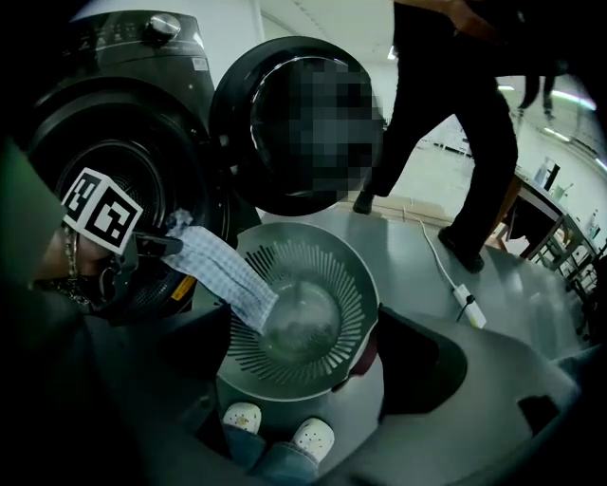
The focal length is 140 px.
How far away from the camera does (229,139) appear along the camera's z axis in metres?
0.226

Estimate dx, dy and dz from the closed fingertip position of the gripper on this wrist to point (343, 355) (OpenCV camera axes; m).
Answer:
(0.084, 0.167, 0.118)

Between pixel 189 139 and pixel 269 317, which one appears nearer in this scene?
pixel 189 139

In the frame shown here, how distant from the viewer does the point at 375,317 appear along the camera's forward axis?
0.185 meters

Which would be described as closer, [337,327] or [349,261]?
[349,261]

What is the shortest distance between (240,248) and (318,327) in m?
0.344

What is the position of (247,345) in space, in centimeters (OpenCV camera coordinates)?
(-14.9, 28.0, 31.3)

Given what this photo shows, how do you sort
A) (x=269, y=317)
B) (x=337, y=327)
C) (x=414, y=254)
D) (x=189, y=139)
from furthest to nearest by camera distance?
(x=414, y=254) → (x=269, y=317) → (x=337, y=327) → (x=189, y=139)

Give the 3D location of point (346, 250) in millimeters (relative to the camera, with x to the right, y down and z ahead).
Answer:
(87, 19, 278)

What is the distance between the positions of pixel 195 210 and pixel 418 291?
775mm

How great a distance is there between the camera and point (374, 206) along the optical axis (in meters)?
0.974

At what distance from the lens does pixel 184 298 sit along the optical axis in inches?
10.43

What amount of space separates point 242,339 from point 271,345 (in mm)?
116

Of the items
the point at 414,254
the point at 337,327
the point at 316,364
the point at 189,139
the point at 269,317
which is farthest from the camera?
the point at 414,254

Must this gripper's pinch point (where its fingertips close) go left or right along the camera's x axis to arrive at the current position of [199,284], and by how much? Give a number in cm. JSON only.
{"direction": "left", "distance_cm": 20.9}

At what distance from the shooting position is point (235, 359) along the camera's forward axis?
0.725 ft

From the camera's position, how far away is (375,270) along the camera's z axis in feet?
1.731

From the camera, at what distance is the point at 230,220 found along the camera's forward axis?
1.168 feet

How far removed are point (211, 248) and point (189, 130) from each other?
257 mm

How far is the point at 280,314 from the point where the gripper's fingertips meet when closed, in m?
0.418

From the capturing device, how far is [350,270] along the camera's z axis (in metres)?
0.293

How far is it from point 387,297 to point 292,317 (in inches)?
13.47

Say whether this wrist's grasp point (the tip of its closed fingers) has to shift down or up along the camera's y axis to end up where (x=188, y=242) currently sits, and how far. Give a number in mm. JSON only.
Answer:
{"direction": "up", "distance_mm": 48}

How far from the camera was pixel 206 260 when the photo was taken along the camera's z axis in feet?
0.924

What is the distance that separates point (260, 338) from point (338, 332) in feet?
0.808

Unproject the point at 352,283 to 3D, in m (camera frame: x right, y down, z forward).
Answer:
(0.108, 0.094, 0.297)
